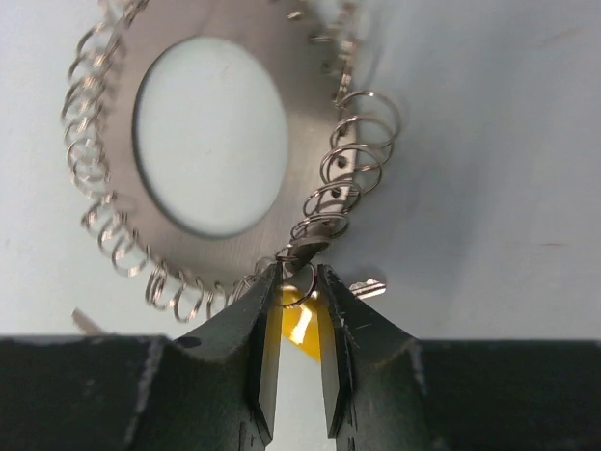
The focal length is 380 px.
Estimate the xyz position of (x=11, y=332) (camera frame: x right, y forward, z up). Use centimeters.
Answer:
(-22.3, 28.8, -8.3)

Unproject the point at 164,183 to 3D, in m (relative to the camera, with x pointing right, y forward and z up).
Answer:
(-0.068, 0.188, 0.021)

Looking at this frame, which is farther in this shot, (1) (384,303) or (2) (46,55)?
(2) (46,55)

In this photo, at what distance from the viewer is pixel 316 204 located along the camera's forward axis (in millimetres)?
150

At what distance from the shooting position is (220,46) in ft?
0.521

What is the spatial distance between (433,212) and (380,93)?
47 millimetres

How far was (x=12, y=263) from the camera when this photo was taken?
0.266m

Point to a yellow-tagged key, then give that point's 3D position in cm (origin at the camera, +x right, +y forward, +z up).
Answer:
(303, 328), at (0.1, 15.7, -4.3)

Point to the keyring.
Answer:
(298, 120)

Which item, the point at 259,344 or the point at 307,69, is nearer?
the point at 259,344

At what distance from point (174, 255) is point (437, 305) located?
129 mm

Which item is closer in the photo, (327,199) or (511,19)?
(511,19)

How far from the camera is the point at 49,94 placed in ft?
0.696

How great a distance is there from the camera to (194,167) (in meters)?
0.178

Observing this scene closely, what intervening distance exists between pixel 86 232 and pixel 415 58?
20.0 centimetres

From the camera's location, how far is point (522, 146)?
120 millimetres

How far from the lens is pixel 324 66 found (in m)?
0.141

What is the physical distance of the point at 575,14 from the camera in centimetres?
10.8
